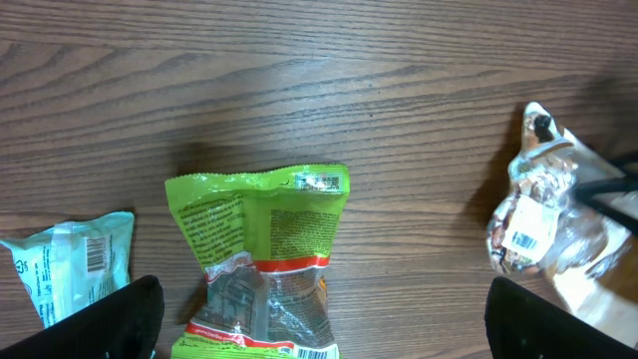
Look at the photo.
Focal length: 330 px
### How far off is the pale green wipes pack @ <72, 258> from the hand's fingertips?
Approx. 0.220 meters

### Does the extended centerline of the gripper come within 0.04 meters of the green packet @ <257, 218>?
No

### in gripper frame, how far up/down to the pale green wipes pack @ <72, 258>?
Down by 0.078 meters

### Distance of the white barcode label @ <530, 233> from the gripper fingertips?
Approx. 0.263 meters

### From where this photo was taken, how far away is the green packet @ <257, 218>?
Approx. 0.245 meters

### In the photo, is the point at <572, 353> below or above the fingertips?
Below

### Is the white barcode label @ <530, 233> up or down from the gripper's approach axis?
Down

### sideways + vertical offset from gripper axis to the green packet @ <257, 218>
Left by 0.047 meters / down by 0.062 meters

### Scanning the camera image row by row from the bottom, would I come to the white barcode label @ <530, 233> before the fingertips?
No

